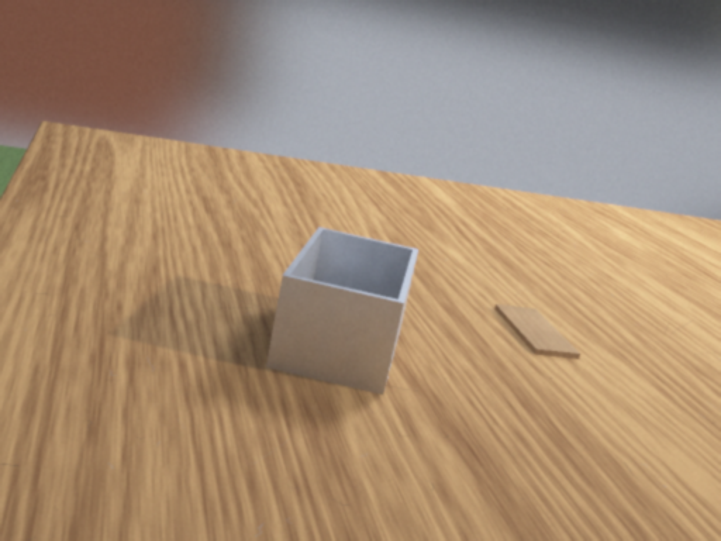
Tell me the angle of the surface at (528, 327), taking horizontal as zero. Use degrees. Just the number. 1
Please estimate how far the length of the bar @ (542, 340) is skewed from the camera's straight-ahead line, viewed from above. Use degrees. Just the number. 15
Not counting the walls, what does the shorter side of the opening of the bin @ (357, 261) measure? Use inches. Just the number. 2.2
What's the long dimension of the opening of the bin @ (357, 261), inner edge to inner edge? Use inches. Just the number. 3.9
